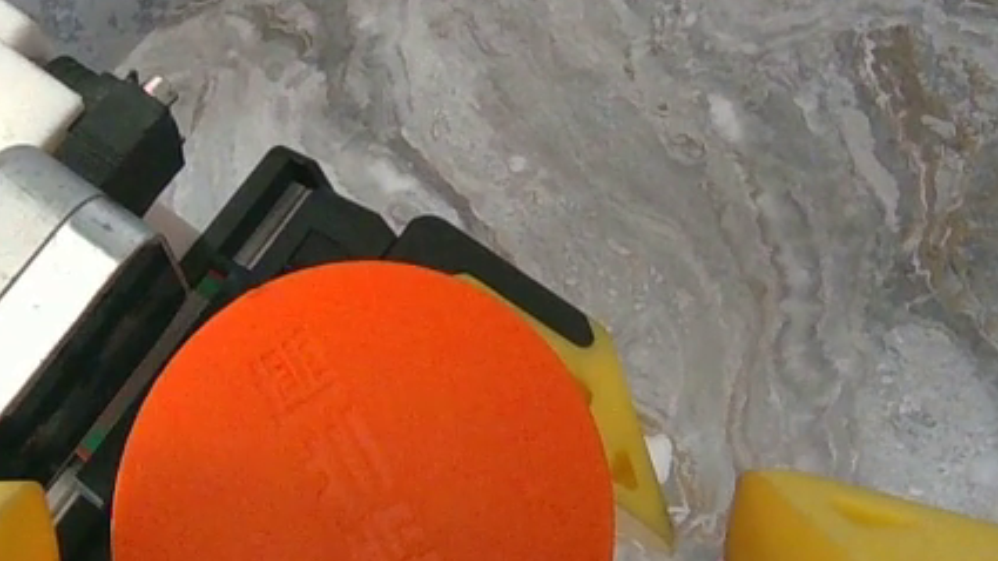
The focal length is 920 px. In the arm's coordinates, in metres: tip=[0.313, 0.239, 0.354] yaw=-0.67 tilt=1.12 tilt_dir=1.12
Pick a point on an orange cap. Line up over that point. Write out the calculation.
Orange cap: pixel (365, 501)
Going straight down, the gripper lands at: (391, 519)
Gap right in the image ~ 0.002 m
Gap up in the image ~ -0.001 m
Image right, in the arm's axes = (cos(yaw), sin(yaw)) = (cos(-0.67), sin(-0.67)) = (0.784, -0.621)
Image up, in the arm's axes = (-sin(yaw), cos(yaw)) = (0.621, 0.784)
Move = gap right * image right + gap up * image up = 0.002 * (0.784, -0.621) + (-0.001) * (0.621, 0.784) = (0.001, -0.002) m
Target = tip + move = (0.313, 0.239) + (0.001, -0.002) = (0.314, 0.237) m
Distance to move = sqrt(0.001**2 + (-0.002)**2) = 0.002 m
Lined up to begin with (within 0.02 m)? 0.002 < 0.02, so yes
